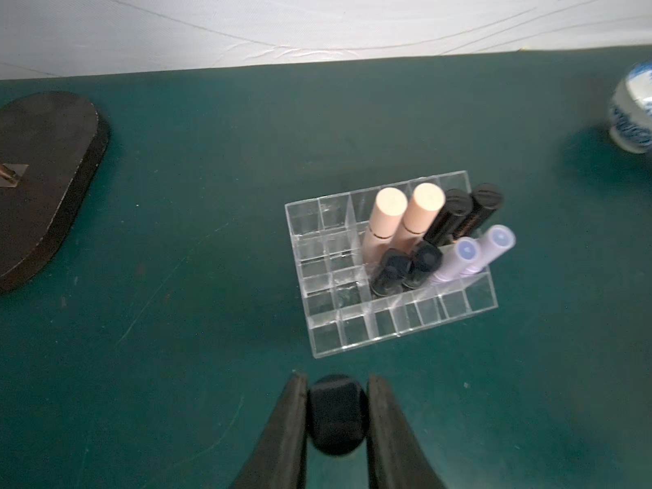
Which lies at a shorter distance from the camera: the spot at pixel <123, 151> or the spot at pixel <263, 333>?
the spot at pixel <263, 333>
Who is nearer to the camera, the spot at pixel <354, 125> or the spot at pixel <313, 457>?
the spot at pixel <313, 457>
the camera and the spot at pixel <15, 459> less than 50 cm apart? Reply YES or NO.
YES
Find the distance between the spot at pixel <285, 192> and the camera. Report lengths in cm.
28.6 cm
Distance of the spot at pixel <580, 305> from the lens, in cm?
24.2 cm
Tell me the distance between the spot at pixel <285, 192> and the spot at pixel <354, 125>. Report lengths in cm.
11.8 cm
